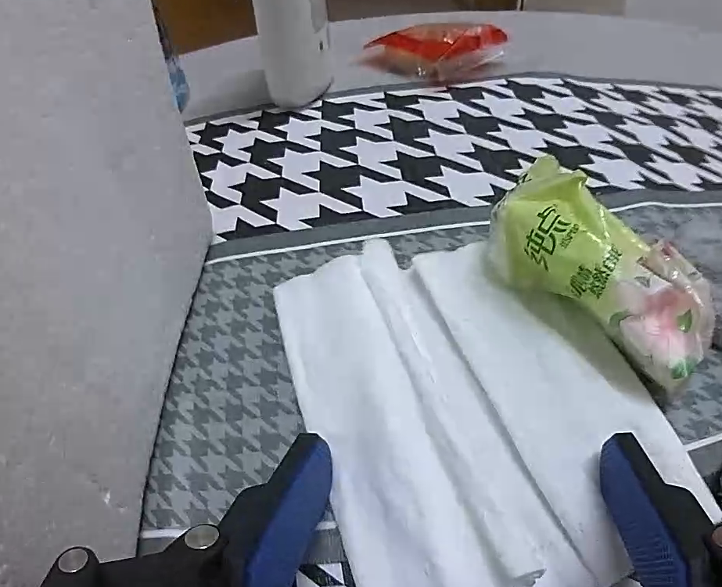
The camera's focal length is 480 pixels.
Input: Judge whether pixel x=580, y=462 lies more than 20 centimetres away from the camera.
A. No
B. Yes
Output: A
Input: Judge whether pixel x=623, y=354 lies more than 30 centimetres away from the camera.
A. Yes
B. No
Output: B
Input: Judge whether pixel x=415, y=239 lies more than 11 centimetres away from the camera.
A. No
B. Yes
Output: B
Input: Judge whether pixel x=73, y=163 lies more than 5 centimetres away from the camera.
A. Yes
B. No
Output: A
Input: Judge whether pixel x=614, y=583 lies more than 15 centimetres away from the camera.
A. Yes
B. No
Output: B
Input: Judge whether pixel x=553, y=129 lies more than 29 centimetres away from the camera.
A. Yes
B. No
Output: B
